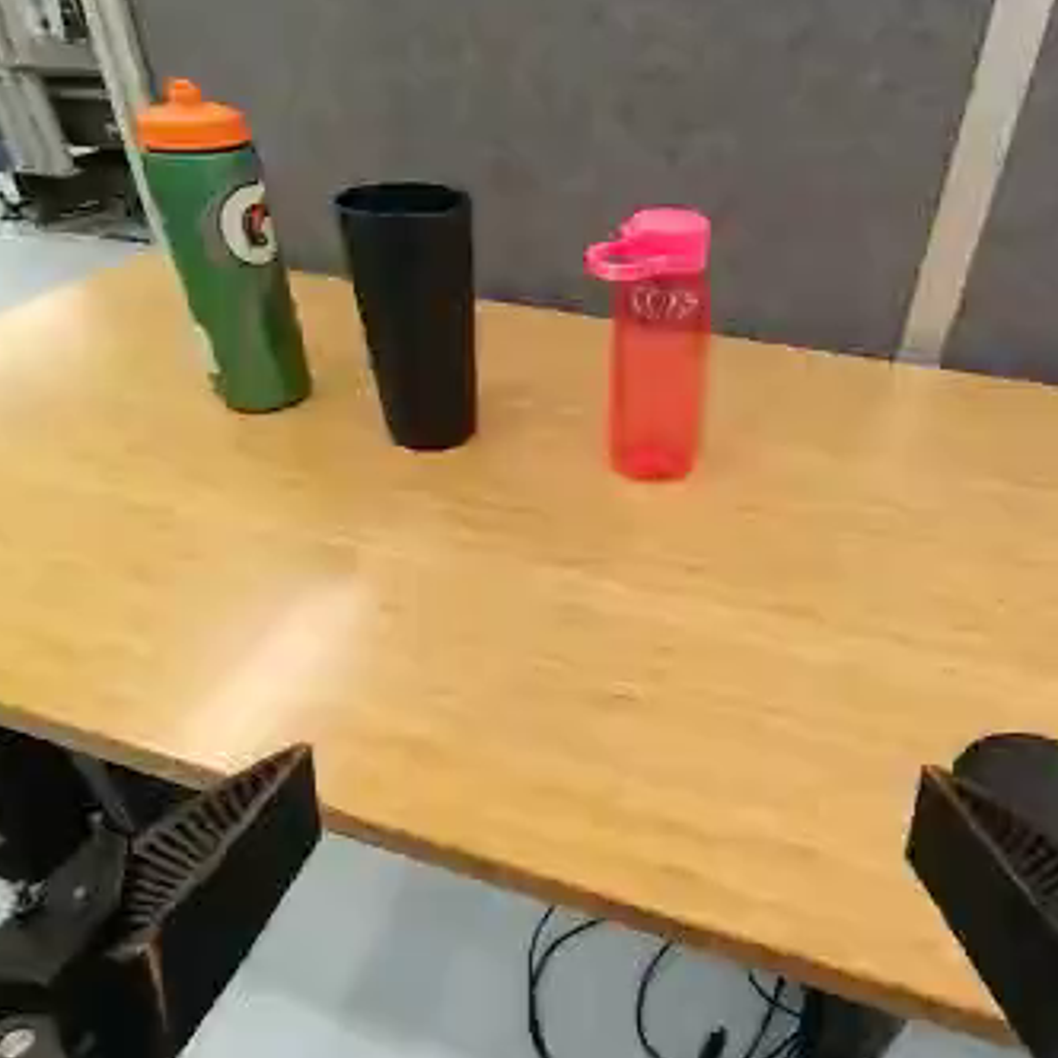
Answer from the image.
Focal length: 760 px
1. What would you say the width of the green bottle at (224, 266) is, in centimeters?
7.4 centimeters.
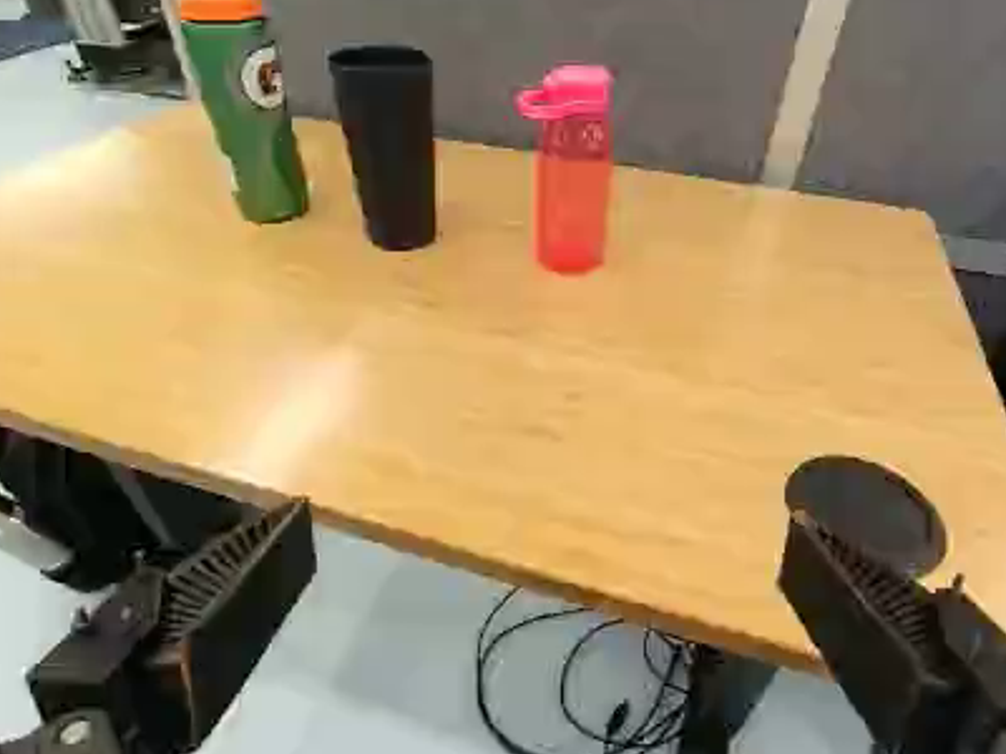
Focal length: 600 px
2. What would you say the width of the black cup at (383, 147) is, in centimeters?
7.6 centimeters.
